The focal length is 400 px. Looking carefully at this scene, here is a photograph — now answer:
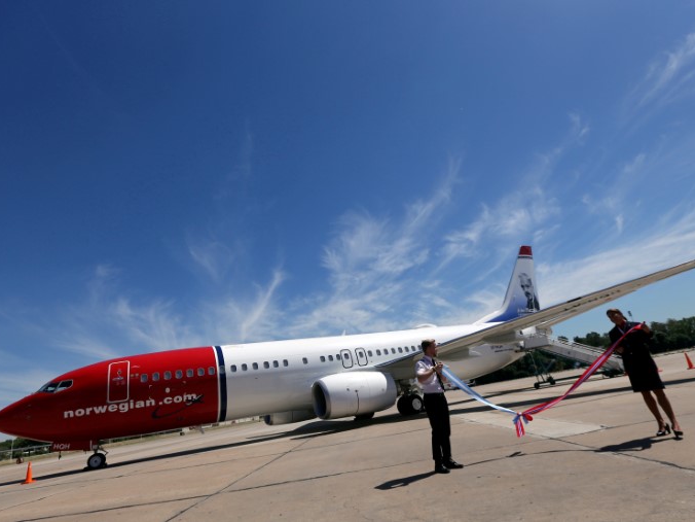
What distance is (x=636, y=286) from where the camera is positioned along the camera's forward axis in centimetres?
1204

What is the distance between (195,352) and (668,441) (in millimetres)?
12641

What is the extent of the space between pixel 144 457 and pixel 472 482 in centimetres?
1366

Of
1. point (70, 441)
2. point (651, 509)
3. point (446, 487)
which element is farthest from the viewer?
point (70, 441)

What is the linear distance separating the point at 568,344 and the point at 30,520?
24.7m

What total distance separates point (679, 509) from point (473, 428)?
18.9 feet

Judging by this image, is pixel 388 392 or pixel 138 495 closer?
pixel 138 495

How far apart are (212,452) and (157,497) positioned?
22.0ft

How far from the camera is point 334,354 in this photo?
15038mm

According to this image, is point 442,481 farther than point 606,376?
No

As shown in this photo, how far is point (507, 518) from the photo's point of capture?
3011 mm

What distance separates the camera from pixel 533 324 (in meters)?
13.9

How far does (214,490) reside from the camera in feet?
19.2

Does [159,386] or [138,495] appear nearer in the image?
[138,495]

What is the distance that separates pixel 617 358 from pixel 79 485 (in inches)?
872

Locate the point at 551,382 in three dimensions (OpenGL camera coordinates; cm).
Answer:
(1161, -695, -2278)

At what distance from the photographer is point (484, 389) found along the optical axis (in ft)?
94.7

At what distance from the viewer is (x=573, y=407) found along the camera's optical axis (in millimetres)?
9174

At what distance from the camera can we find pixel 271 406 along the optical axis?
1391 centimetres

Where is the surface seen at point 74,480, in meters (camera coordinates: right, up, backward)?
(-6.66, -5.37, -9.93)

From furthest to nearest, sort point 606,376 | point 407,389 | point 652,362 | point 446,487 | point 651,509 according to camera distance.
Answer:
point 606,376
point 407,389
point 652,362
point 446,487
point 651,509

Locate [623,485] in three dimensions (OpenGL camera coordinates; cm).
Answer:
(235, -191, -339)

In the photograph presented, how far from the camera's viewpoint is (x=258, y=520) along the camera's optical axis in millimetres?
3955
